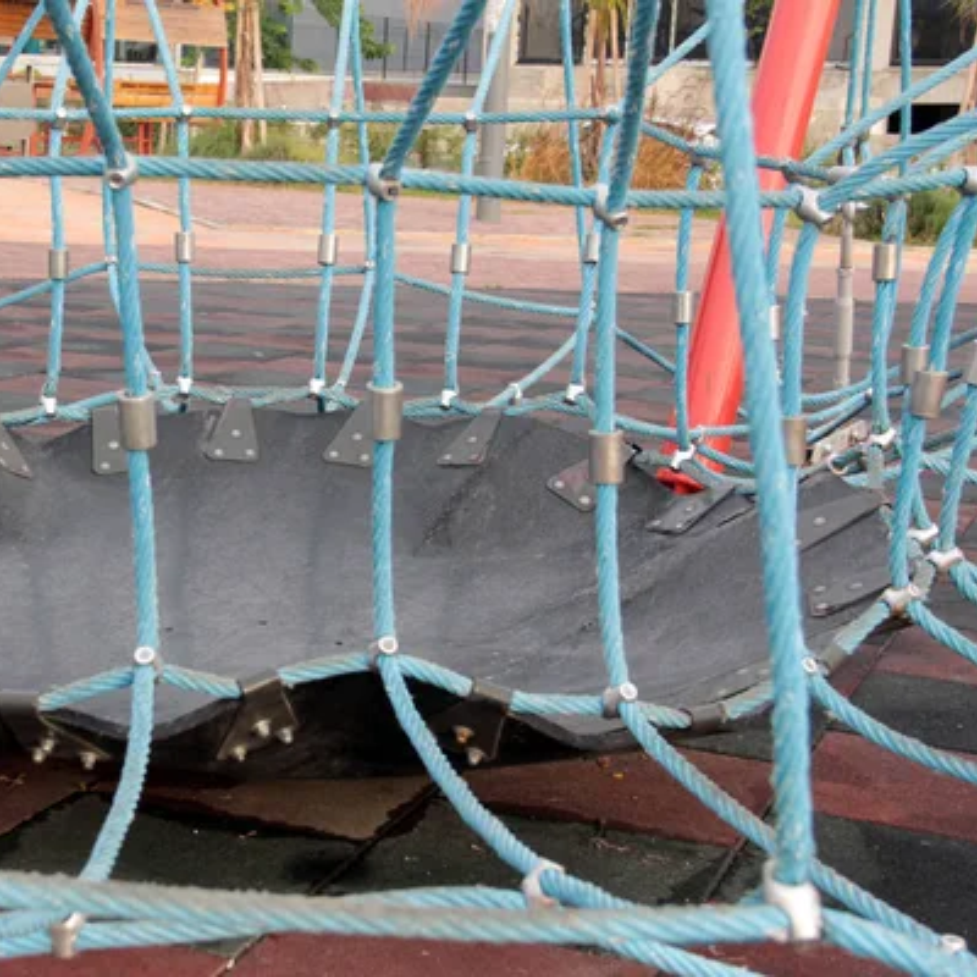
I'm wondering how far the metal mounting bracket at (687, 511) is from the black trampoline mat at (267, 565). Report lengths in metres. 0.52 meters
